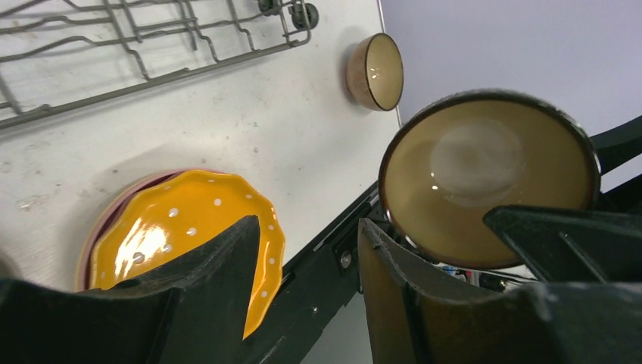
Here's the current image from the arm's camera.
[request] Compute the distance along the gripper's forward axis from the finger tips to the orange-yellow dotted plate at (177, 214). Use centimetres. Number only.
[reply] 9.2
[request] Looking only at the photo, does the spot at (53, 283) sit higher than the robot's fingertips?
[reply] no
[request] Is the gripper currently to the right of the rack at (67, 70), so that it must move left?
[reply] yes
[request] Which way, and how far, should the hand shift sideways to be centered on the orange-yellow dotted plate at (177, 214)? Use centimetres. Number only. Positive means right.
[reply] -13.0
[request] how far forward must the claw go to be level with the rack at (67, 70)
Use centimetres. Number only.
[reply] 16.9
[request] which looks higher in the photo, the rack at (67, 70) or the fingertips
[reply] the rack at (67, 70)
